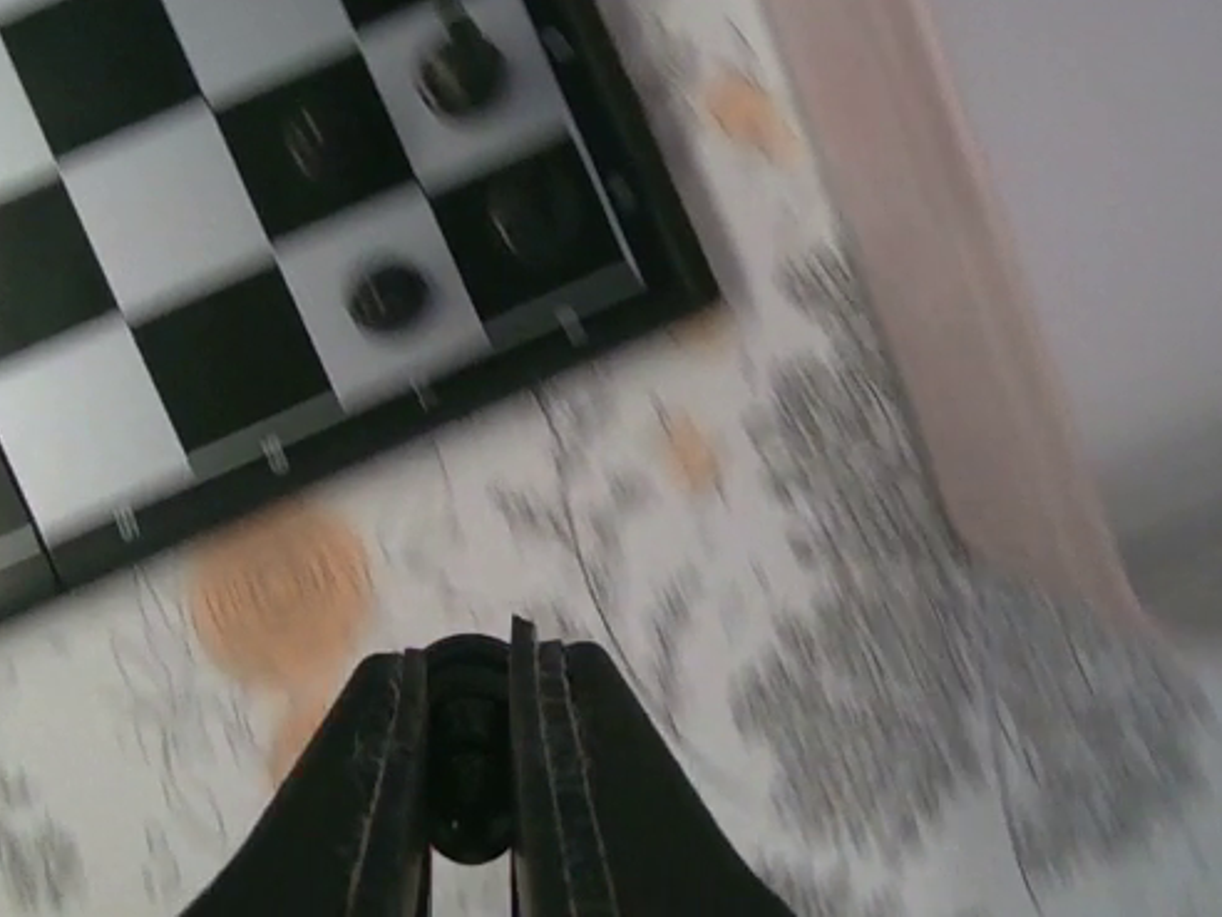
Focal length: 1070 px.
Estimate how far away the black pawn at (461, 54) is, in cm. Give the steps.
Real size ≈ 1.7 cm
Edge pixels: (420, 95), (484, 32)
Size in pixels = sqrt((484 - 420)^2 + (95 - 32)^2) = 90 px
Depth = focal length * real size / size in pixels = 1070 * 1.7 / 90 = 20.2 cm
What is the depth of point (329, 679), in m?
0.226
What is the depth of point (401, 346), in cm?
21.0
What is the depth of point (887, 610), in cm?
23.2
